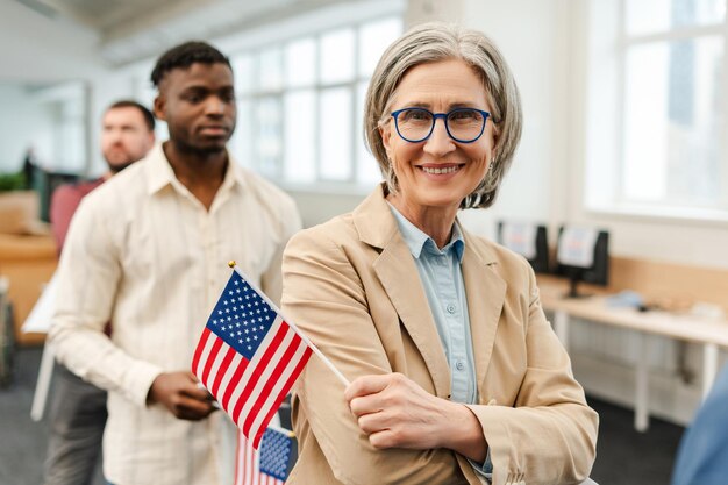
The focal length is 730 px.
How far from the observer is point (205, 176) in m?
1.83

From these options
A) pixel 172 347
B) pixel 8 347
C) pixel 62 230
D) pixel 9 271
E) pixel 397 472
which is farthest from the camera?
pixel 9 271

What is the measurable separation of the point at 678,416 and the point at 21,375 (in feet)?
15.5

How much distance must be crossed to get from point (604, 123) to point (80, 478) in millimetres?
4511

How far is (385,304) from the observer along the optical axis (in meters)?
1.09

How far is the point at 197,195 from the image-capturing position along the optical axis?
1.83 meters

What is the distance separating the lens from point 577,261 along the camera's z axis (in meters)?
4.69

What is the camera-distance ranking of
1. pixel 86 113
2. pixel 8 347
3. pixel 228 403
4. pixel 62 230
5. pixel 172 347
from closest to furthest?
pixel 228 403, pixel 172 347, pixel 62 230, pixel 8 347, pixel 86 113

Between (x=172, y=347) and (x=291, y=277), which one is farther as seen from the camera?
(x=172, y=347)

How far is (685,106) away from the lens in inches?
202

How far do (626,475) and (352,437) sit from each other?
3.29 m

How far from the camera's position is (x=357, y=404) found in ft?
3.24

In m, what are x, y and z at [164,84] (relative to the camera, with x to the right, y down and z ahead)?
(-0.50, -0.39, 1.83)

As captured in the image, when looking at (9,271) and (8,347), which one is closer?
(8,347)

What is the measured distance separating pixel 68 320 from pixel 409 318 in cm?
101

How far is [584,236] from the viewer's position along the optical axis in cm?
471

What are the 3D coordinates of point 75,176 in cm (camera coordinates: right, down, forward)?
(-260, -60, 660)

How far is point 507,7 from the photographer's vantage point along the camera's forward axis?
17.3 ft

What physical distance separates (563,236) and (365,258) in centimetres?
396

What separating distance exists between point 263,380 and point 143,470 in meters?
0.67

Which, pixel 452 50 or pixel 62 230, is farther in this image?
pixel 62 230

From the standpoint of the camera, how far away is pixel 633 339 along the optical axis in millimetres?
5133

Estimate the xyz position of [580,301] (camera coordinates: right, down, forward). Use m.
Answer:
(1.36, 0.37, 4.60)
